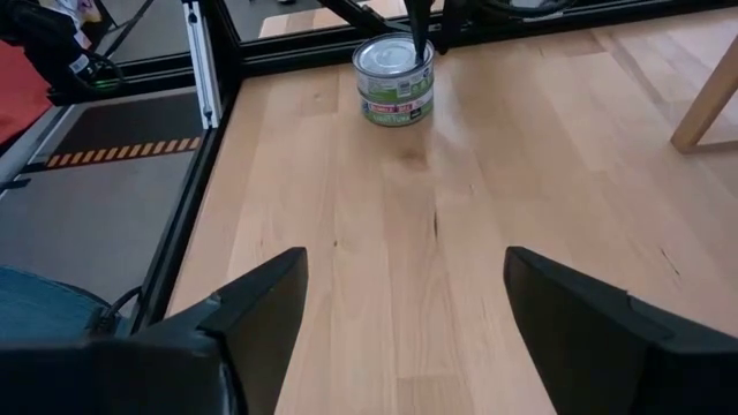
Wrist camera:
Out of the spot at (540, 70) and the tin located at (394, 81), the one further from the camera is the spot at (540, 70).
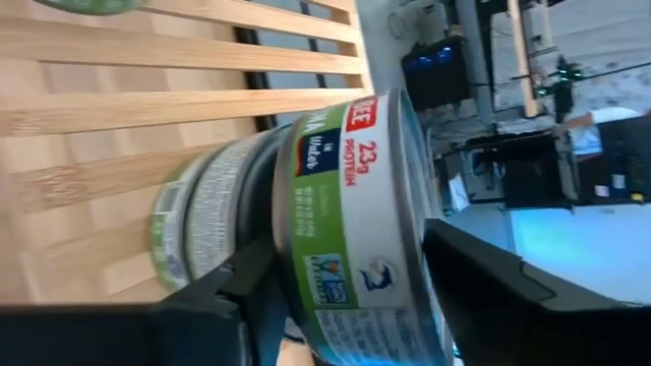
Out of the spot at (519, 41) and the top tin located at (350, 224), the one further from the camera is the spot at (519, 41).
